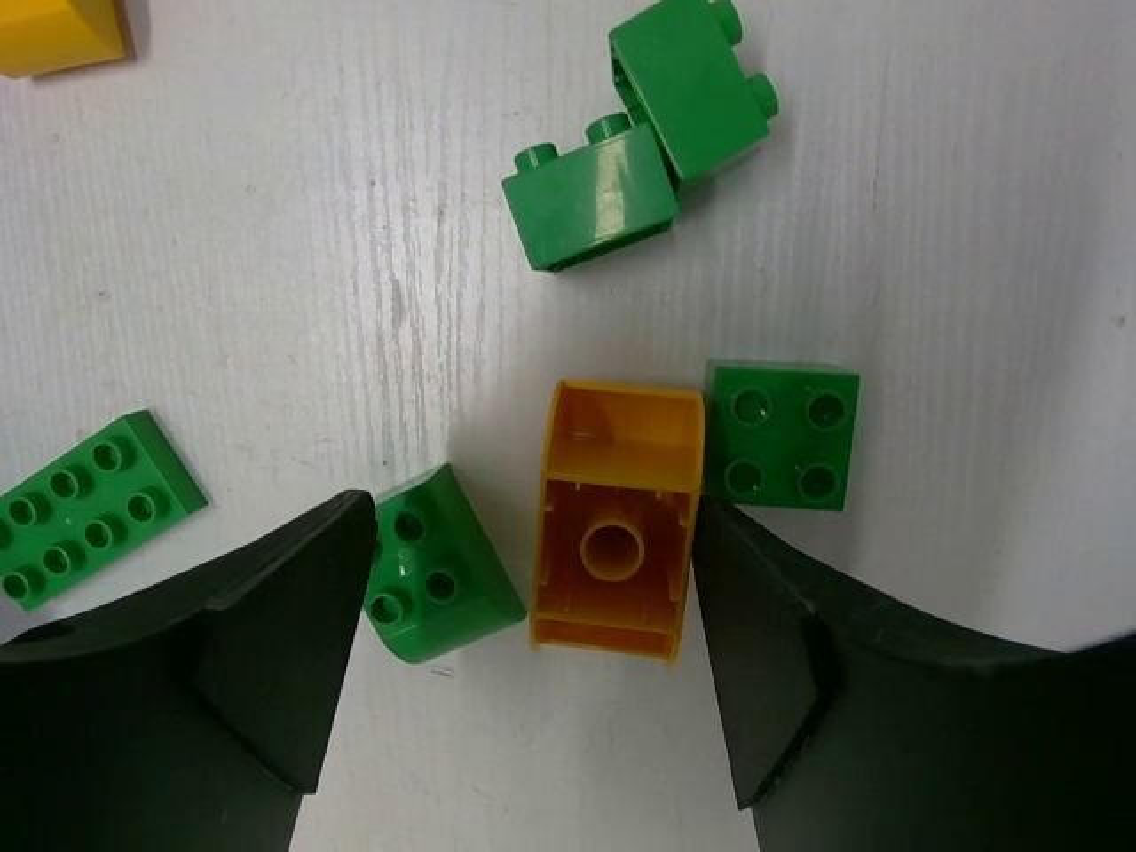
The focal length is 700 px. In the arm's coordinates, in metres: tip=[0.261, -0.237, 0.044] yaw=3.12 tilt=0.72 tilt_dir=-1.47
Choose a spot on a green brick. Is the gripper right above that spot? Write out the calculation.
Green brick: at (119, 489)
Where the gripper would land: (529, 510)
Gap right in the picture: about -0.116 m
Gap up in the picture: about -0.005 m (measured in the arm's xy plane; from this camera angle, the point appears above the landing spot)
Picture right, in the arm's axes = (cos(yaw), sin(yaw)) = (cos(3.12), sin(3.12)) = (-1.000, 0.022)
Picture up, in the arm's axes = (-sin(yaw), cos(yaw)) = (-0.022, -1.000)
Move = gap right * picture right + gap up * picture up = -0.116 * (-1.000, 0.022) + (-0.005) * (-0.022, -1.000) = (0.116, 0.002) m
Target = tip + move = (0.261, -0.237) + (0.116, 0.002) = (0.377, -0.235) m
Distance to move = sqrt(0.116^2 + 0.002^2) = 0.116 m
Lined up (within 0.02 m)? 0.116 >= 0.02, so no
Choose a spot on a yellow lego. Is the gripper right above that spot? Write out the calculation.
Yellow lego: at (622, 471)
Where the gripper would land: (529, 510)
Gap right in the picture: about 0.020 m
Gap up in the picture: about 0.010 m
Picture right, in the arm's axes = (cos(yaw), sin(yaw)) = (cos(3.12), sin(3.12)) = (-1.000, 0.022)
Picture up, in the arm's axes = (-sin(yaw), cos(yaw)) = (-0.022, -1.000)
Move = gap right * picture right + gap up * picture up = 0.020 * (-1.000, 0.022) + 0.010 * (-0.022, -1.000) = (-0.020, -0.010) m
Target = tip + move = (0.261, -0.237) + (-0.020, -0.010) = (0.241, -0.247) m
Distance to move = sqrt((-0.020)^2 + (-0.010)^2) = 0.022 m
Lined up (within 0.02 m)? 0.022 >= 0.02, so no
